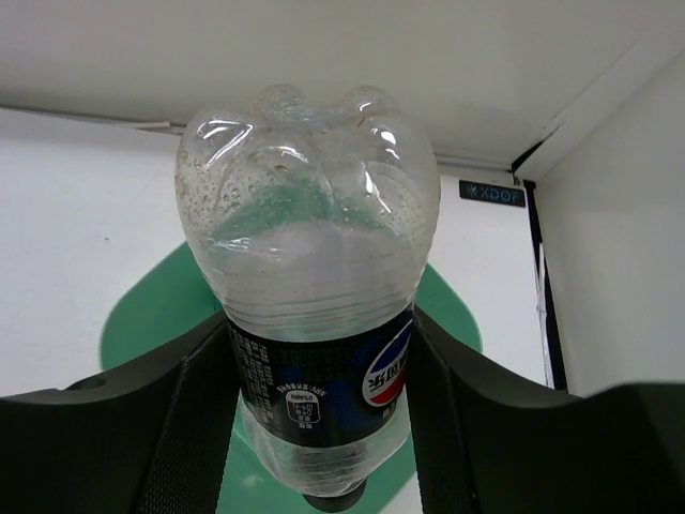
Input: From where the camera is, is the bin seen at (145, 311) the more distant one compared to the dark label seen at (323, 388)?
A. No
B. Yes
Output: B
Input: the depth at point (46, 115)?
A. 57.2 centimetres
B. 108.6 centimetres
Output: A
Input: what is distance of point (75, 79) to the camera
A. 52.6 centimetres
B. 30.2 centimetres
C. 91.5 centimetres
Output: A
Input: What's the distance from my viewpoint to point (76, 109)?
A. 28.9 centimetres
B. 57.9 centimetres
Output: B
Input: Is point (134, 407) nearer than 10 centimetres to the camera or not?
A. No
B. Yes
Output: B
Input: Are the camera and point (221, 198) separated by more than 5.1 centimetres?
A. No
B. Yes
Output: B
